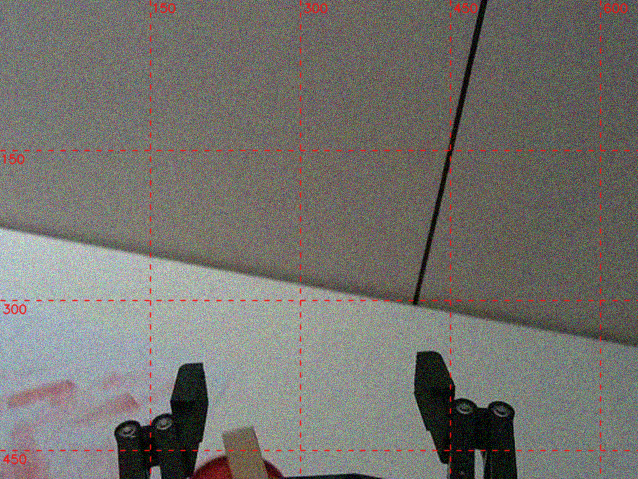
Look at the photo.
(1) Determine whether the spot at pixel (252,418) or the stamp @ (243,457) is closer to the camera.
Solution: stamp @ (243,457)
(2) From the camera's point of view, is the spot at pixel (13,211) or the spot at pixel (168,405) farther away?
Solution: spot at pixel (13,211)
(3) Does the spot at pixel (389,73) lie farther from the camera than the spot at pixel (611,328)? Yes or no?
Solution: No
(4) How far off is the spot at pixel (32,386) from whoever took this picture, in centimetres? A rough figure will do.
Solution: 35
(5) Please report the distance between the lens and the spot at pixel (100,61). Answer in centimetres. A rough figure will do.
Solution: 39
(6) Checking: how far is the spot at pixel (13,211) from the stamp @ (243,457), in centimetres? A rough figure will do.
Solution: 39
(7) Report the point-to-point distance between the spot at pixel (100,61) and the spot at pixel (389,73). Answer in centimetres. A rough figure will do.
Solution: 23
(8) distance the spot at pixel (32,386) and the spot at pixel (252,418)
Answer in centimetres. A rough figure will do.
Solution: 16
